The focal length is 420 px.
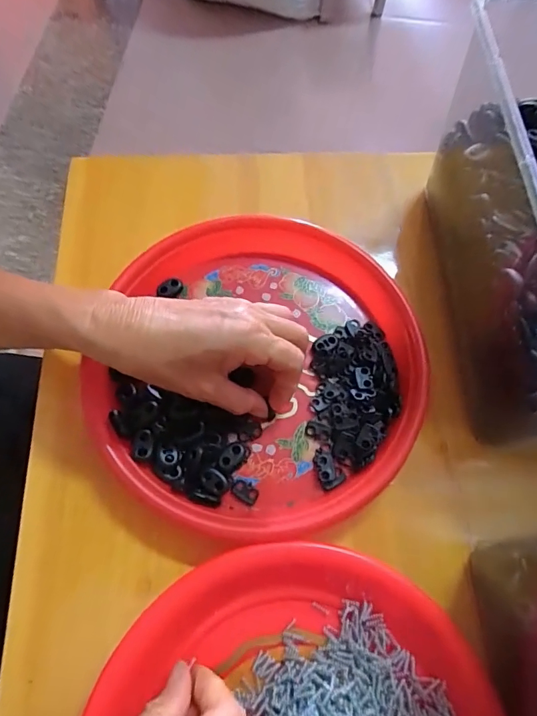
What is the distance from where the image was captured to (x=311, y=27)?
4.855ft

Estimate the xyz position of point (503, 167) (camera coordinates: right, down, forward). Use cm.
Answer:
(17.5, -14.1, 31.3)

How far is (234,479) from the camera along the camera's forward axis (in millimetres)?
291

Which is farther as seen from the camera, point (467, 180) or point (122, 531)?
point (467, 180)

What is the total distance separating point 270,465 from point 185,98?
1746 mm

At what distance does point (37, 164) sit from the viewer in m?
1.06

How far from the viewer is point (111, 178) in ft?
1.32

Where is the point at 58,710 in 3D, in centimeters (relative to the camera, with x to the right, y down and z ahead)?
(-11.8, 19.9, 23.7)

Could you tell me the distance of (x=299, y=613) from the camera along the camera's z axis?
0.865 feet

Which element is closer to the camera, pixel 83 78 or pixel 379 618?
pixel 379 618

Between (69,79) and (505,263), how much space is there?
1.33 metres

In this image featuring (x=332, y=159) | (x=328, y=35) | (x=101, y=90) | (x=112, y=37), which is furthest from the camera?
(x=328, y=35)

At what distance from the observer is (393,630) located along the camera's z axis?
0.844 ft

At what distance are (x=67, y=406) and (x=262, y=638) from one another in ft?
0.67

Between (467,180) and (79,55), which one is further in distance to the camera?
(79,55)

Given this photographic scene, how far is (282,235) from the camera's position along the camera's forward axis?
35.2cm

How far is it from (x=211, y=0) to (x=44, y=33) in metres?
0.55

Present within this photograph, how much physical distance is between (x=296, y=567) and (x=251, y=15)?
1.78 m

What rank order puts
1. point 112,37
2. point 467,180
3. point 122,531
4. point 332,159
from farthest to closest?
point 112,37 → point 332,159 → point 467,180 → point 122,531

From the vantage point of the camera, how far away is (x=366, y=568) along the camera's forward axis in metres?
0.26

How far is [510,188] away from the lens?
31.4 centimetres

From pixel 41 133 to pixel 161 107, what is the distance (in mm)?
729

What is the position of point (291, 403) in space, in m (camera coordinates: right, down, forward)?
(0.017, 0.034, 0.313)
